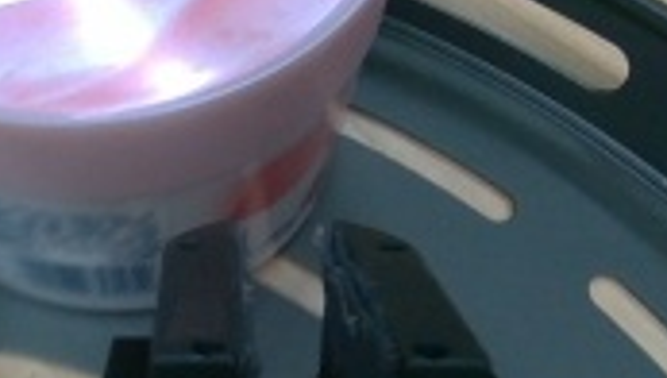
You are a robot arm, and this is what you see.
**Which is the far one, the surface at (252, 152) or the surface at (395, 341)?**
the surface at (252, 152)

**How far does the surface at (28, 117) lie from the point of view of this shot (cm)? A rough figure will do.**
about 10 cm

**Depth reading at the surface at (233, 106) (cm)? A rough figure will do.**
about 11 cm

**What's the z-distance of the surface at (252, 36) from the camera (cm)? A rough figure will do.**
about 11 cm

**What's the distance to the surface at (240, 183) from the camera position (cm)? A rough figure will do.**
about 12 cm

**If I'm looking through this camera, how far away is the surface at (71, 79) (cm)? A rough figure will do.**
about 10 cm

**Distance, the surface at (395, 341) to the surface at (233, 106) (cm)? A rough figure will do.**
about 4 cm

